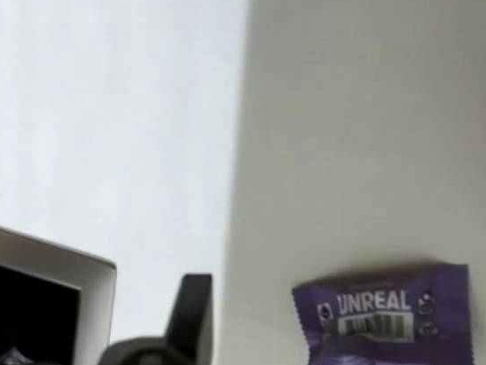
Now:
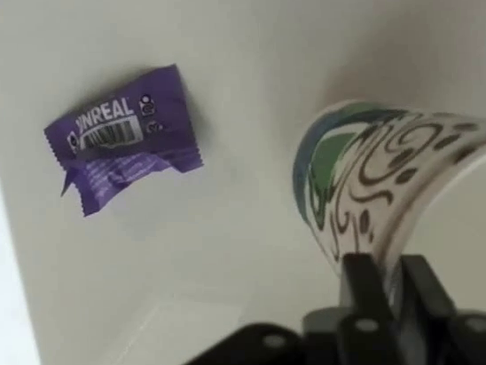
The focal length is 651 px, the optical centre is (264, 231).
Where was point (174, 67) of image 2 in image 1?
[464, 268]
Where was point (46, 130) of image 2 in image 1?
[295, 290]
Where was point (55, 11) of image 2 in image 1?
[346, 176]
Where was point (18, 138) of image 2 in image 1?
[259, 285]
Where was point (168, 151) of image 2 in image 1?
[440, 360]
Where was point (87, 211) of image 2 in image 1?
out of view
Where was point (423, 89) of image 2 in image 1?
out of view
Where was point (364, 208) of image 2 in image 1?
out of view
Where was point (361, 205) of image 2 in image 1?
out of view
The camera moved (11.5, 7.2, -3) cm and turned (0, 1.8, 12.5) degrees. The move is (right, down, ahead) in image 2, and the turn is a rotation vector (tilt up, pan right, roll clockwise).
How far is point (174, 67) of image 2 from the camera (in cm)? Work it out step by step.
Match in image 1: (464, 268)
Lens distortion: small
Corrected for the turn = (464, 268) rotated by (0, -1.8, -12.5) degrees = (445, 226)
Disparity in x = 445 - 174 = 271 px
Pixels from centre = 445 - 264 = 181 px
Depth = (focal length * move right - pixels from centre * move ahead) / disparity = (651 * 11.5 - 181 * (-3)) / 271 = (7486.5 - (-543)) / 271 = 8029.5 / 271 = 29.6 cm
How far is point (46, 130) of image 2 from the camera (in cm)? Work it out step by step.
Match in image 1: (295, 290)
Lens distortion: small
Corrected for the turn = (295, 290) rotated by (0, -1.8, -12.5) degrees = (287, 284)
Disparity in x = 287 - 46 = 241 px
Pixels from centre = 287 - 264 = 23 px
Depth = (focal length * move right - pixels from centre * move ahead) / disparity = (651 * 11.5 - 23 * (-3)) / 241 = (7486.5 - (-69)) / 241 = 7555.5 / 241 = 31.4 cm
